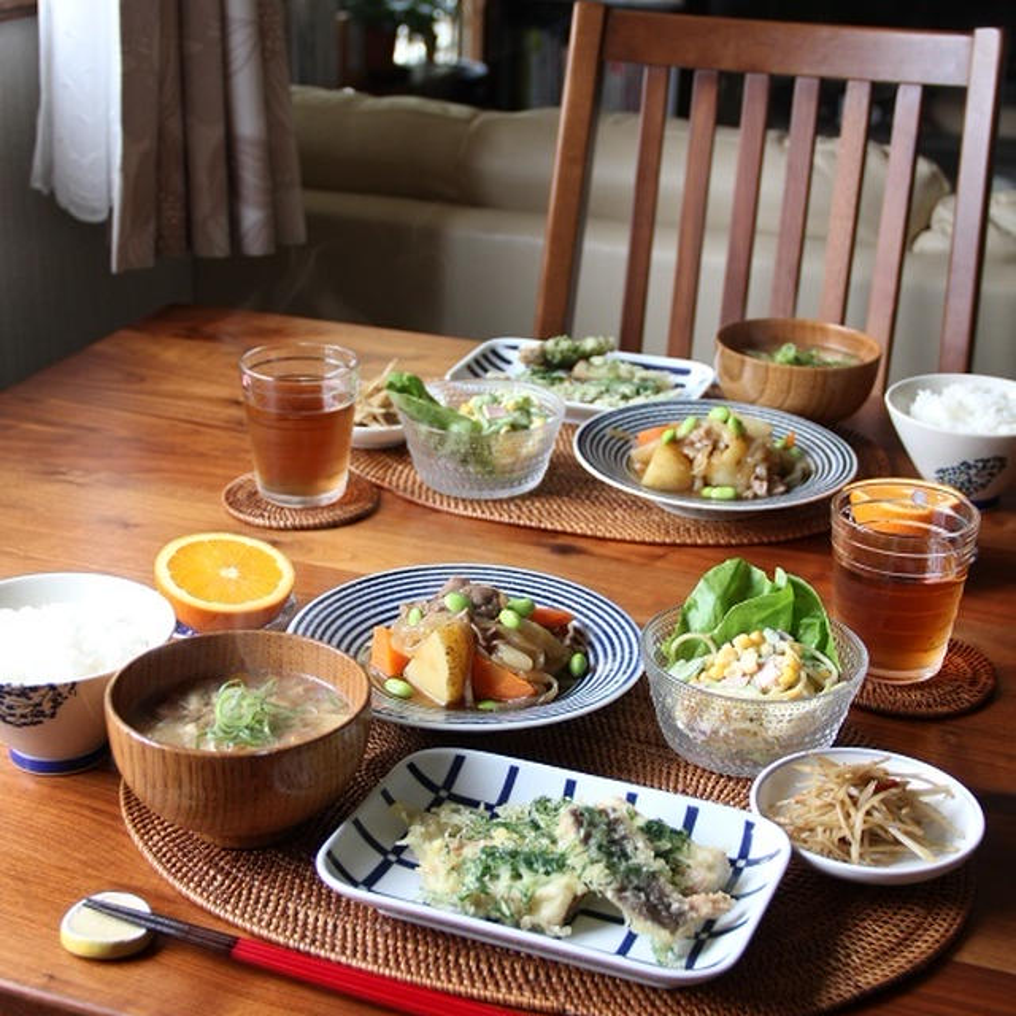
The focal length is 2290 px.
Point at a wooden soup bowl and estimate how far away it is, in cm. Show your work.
Location: (235, 777)
Endpoints: (111, 738), (365, 738)
Size in the image = 365 - 111 = 254 px
Actual size: about 12.7 cm
Distance from the camera = focal length * actual size / size in the image = 2290 * 12.7 / 254 = 114.5 cm
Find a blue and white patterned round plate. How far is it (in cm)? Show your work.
Location: (419, 583)
Endpoints: (299, 615), (638, 662)
Size in the image = sqrt((638 - 299)^2 + (662 - 615)^2) = 342 px
Actual size: about 20.3 cm
Distance from the camera = focal length * actual size / size in the image = 2290 * 20.3 / 342 = 135.9 cm
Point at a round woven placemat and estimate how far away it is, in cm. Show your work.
Location: (610, 507)
Endpoints: (353, 464), (886, 473)
Size in the image = sqrt((886 - 353)^2 + (473 - 464)^2) = 533 px
Actual size: about 36.8 cm
Distance from the camera = focal length * actual size / size in the image = 2290 * 36.8 / 533 = 158.1 cm
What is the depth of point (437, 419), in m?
1.58
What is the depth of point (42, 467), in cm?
162.5
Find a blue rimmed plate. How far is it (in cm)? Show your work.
Location: (597, 923)
Endpoints: (340, 827), (769, 897)
Size in the image = sqrt((769 - 340)^2 + (897 - 827)^2) = 435 px
Actual size: about 21.9 cm
Distance from the camera = focal length * actual size / size in the image = 2290 * 21.9 / 435 = 115.3 cm
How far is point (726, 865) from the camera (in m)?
1.13
